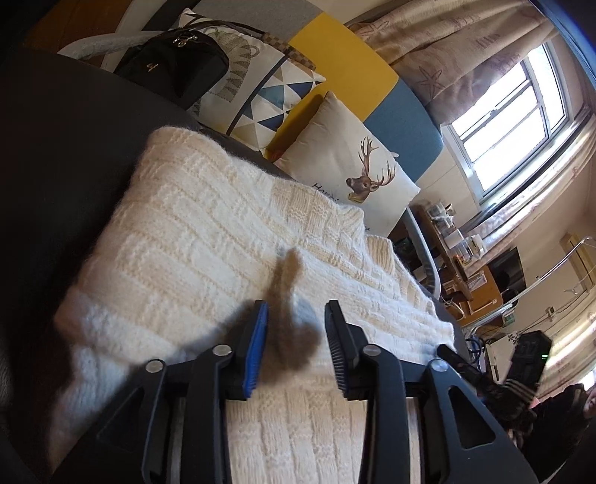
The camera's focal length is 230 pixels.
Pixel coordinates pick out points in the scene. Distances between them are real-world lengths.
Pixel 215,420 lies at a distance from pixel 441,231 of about 1.411m.
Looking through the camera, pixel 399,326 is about 0.206m away.
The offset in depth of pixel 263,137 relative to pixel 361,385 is 0.515m.
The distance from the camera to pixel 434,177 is 1.099m.
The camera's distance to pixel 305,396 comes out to 0.113m.
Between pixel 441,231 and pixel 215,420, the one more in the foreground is pixel 215,420.
